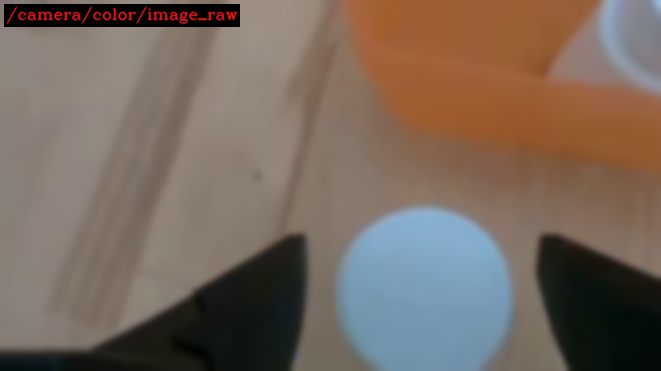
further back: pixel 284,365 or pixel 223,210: pixel 223,210
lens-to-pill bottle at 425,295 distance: 10.1 cm
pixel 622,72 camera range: 11.8 cm
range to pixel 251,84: 18.9 cm
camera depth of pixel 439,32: 18.6 cm
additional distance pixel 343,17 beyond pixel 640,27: 8.3 cm
